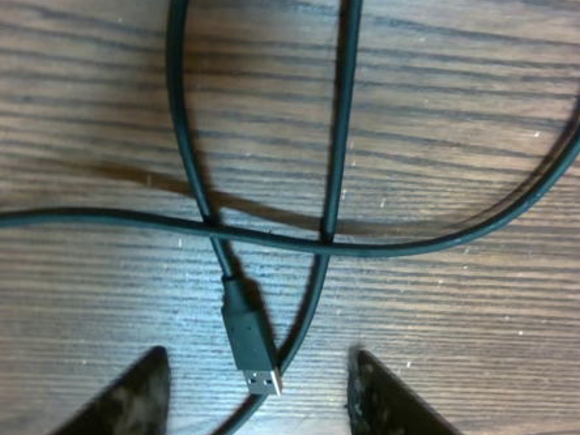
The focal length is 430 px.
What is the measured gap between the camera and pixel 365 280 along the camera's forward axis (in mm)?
146

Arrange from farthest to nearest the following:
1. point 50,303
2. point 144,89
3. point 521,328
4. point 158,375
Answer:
point 521,328, point 50,303, point 144,89, point 158,375

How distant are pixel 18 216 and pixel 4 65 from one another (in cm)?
4.3

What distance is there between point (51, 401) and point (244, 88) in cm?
13.8

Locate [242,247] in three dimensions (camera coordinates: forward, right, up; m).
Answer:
(0.135, -0.015, -0.010)

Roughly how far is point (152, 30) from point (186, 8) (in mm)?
10

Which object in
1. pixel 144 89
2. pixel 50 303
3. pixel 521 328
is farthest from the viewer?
pixel 521 328

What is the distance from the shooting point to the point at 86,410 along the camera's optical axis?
0.062 metres

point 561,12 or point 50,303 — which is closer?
point 561,12

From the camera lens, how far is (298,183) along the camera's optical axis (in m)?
0.129

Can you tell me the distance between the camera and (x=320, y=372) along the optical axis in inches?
6.36

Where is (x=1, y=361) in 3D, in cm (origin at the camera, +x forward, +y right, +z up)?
(14.5, -10.4, -5.2)

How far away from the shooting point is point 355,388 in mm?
84

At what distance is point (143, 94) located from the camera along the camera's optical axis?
0.371 ft

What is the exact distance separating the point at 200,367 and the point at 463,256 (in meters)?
0.101

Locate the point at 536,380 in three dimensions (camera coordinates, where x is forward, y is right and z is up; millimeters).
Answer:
(174, 98, -65)

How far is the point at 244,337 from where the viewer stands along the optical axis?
0.464 feet

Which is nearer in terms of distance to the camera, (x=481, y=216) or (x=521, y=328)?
(x=481, y=216)

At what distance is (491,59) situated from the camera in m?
0.119

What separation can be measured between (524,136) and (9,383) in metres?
0.194

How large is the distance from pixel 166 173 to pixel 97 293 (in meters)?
0.050

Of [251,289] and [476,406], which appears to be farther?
[476,406]

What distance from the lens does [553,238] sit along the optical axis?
0.146 metres
